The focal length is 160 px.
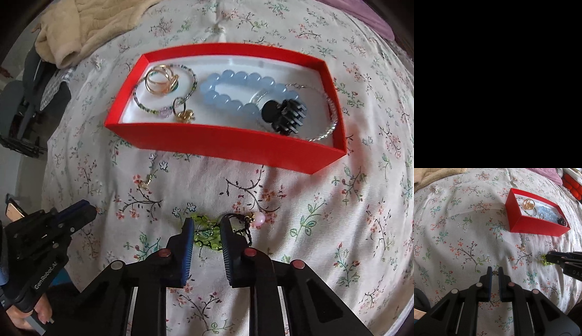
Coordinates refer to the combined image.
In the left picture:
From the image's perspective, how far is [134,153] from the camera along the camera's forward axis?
161mm

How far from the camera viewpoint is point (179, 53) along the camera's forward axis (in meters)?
0.117

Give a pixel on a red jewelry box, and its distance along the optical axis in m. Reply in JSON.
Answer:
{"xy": [227, 144], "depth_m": 0.106}

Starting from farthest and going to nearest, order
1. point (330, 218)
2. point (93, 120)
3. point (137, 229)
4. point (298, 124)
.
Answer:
point (93, 120) > point (137, 229) > point (330, 218) > point (298, 124)

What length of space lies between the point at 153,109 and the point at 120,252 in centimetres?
14.6

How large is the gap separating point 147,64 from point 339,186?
229mm

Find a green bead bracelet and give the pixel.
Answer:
(207, 237)

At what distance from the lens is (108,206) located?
0.516 ft

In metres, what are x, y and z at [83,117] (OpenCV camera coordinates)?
(-0.249, -0.129, 0.229)

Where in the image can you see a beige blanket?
[78,33]

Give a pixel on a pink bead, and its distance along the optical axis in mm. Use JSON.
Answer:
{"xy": [259, 218], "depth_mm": 126}

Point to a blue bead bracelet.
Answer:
(232, 90)

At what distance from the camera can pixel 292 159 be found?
103mm

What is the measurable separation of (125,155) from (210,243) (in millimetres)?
128

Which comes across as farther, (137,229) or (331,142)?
(137,229)

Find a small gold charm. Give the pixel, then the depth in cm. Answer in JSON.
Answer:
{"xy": [145, 184], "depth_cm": 15.2}

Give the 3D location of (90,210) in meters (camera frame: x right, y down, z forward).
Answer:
(-0.127, 0.030, 0.137)

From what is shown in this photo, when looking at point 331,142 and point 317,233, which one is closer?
point 331,142

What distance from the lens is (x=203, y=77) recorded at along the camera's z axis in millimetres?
119

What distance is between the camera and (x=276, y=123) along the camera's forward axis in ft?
0.267

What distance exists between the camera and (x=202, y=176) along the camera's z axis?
142mm

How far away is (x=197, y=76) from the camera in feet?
0.395

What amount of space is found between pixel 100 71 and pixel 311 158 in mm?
462
